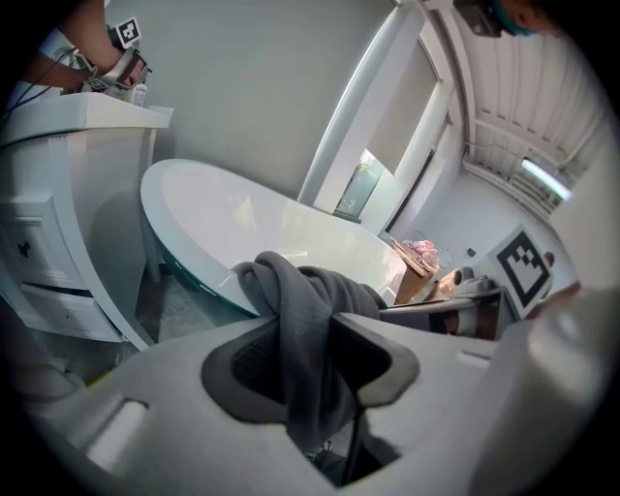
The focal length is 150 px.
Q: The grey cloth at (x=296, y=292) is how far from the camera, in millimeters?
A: 100 millimetres
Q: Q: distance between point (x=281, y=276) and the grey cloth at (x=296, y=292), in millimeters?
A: 17 millimetres
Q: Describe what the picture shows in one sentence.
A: A fisheye view from a gripper holding a dark grey cloth in front of a white bathtub, with a white cabinet with drawers on the left and black-and-white square markers in view.
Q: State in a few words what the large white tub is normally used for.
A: Bathing
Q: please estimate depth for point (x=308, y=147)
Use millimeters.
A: 829 millimetres
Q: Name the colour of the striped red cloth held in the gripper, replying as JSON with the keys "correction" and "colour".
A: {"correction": "The cloth in the gripper is not striped red; it is plain.", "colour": "dark grey"}
